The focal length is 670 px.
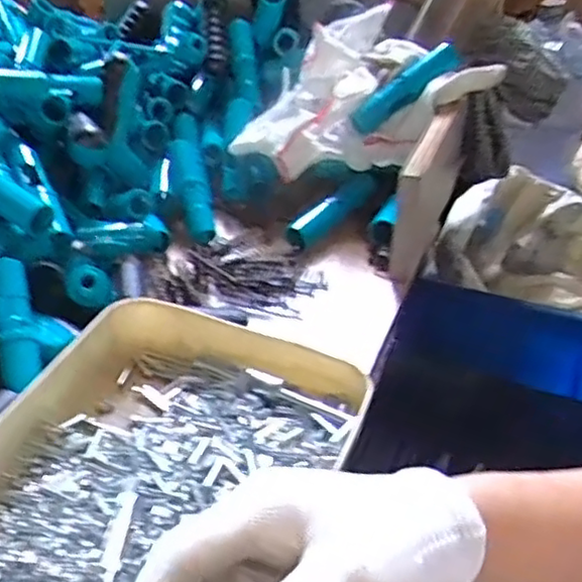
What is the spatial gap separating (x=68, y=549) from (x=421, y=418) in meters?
0.569

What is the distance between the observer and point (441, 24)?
0.819 meters

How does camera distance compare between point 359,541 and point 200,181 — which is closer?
point 359,541

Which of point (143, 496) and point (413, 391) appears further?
point (413, 391)

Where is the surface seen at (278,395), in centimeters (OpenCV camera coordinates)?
(-1.0, 7.8, 48.8)

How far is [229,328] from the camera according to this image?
0.514m

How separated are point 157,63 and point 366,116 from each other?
0.903 ft

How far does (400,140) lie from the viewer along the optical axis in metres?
0.716

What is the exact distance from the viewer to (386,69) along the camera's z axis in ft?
2.387

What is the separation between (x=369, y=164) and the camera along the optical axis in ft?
2.386

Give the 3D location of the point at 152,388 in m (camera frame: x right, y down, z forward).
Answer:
(-0.111, 0.078, 0.519)

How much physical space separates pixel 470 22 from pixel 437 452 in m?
0.506

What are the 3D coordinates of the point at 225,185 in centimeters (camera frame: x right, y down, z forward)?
(-7.7, -11.7, 76.3)

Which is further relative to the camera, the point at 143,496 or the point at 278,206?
the point at 278,206

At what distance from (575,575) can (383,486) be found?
11.5cm

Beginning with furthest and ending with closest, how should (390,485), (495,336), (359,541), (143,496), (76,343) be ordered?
(495,336)
(76,343)
(143,496)
(390,485)
(359,541)

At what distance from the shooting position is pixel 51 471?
1.473ft

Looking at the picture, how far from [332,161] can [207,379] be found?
314mm

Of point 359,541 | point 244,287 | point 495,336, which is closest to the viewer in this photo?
point 359,541

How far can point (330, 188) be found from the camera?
77.2 cm

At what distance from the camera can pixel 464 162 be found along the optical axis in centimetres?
80.4

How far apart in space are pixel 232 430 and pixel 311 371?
0.079 metres

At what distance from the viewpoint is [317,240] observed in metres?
0.692
